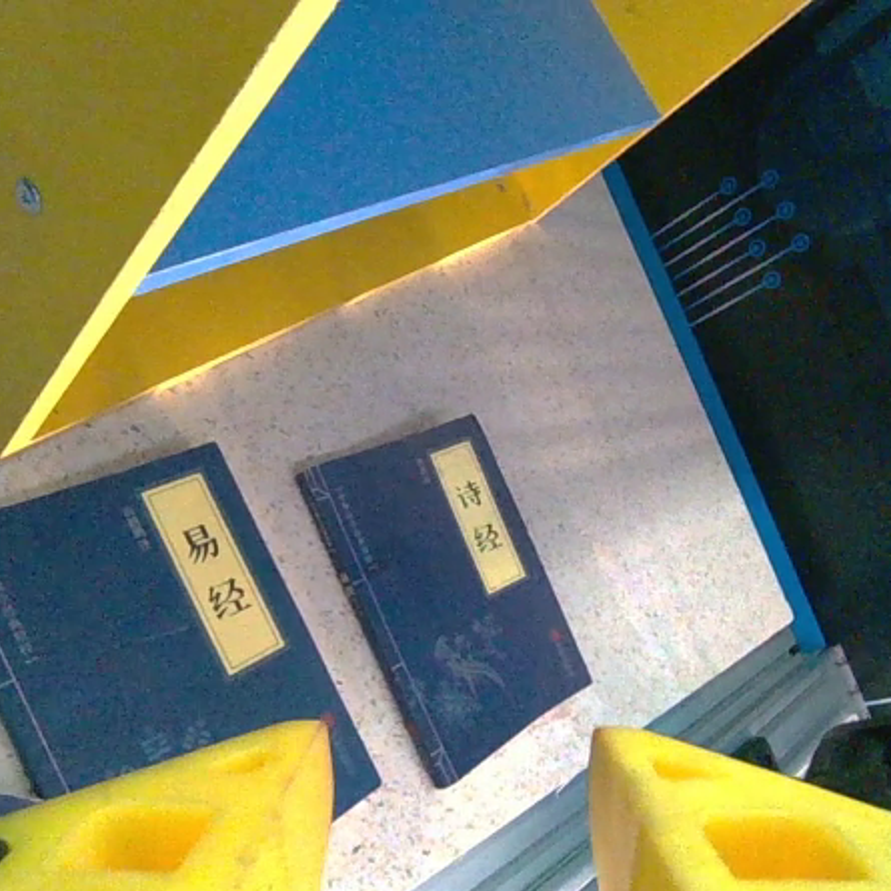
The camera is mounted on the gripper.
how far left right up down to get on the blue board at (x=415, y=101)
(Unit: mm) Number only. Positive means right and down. [-23, -66]
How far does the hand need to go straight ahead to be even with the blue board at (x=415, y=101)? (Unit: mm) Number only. 344
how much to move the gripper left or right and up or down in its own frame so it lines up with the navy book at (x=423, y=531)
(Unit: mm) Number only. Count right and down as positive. [-22, 161]
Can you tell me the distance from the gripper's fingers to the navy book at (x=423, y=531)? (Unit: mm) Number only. 362
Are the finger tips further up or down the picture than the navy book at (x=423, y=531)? down
